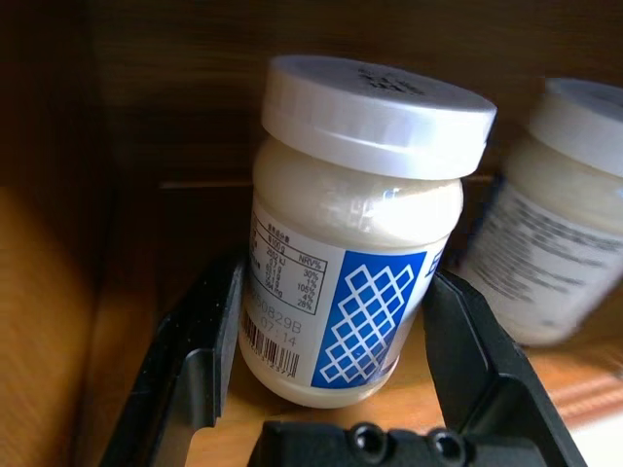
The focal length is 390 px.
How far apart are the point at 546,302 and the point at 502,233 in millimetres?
28

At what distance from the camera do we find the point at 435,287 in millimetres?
99

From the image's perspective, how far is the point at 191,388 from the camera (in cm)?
7.0

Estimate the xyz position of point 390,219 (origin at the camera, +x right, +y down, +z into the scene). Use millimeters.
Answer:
(16, -3, 77)

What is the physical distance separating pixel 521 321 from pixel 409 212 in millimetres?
93

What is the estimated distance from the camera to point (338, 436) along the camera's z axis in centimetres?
6.1

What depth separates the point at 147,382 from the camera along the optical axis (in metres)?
0.06

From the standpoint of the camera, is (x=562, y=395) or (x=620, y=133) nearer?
(x=620, y=133)

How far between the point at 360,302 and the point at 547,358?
0.360ft

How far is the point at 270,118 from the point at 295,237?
0.03 metres

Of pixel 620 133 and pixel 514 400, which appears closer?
pixel 514 400

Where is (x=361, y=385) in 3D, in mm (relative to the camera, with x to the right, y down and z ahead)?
(14, 41, 104)

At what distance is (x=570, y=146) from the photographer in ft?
0.35

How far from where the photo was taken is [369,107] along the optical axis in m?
0.07

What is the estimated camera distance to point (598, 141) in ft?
0.34

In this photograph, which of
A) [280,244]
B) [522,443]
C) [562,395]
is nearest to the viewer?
[522,443]

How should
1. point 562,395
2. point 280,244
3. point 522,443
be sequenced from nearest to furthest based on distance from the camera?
point 522,443 → point 280,244 → point 562,395

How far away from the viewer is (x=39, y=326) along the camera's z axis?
0.09 meters

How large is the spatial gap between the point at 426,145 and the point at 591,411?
135mm

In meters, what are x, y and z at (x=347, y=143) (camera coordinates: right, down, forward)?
(0.006, -0.017, 0.069)

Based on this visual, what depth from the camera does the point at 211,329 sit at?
7.3 centimetres

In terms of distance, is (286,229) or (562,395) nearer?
(286,229)

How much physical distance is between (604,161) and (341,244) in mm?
80
